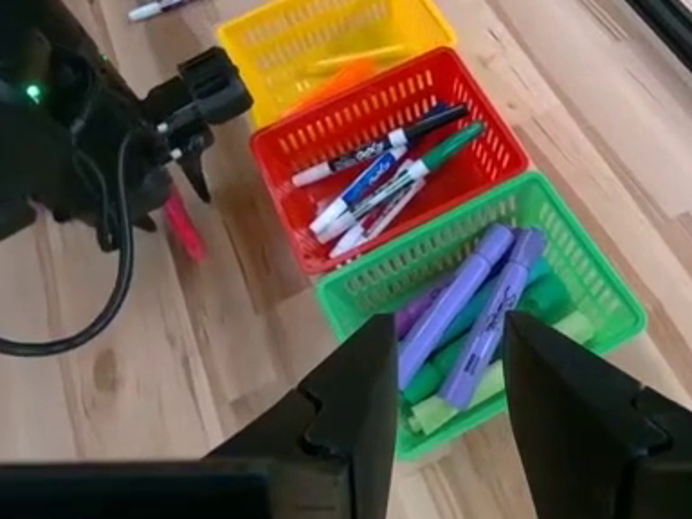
1. Calculate the distance from point (471, 491) to point (388, 264). (in cm) Just the number.
13.9
2. Calculate the distance from point (498, 247) to point (516, 406). (in cm) Just the number.
26.6
3. Calculate the distance from point (604, 274) to point (13, 318). (in cm) Just the number.
41.0
4. distance from camera to point (471, 491)? (in cm) Just the number.
33.5
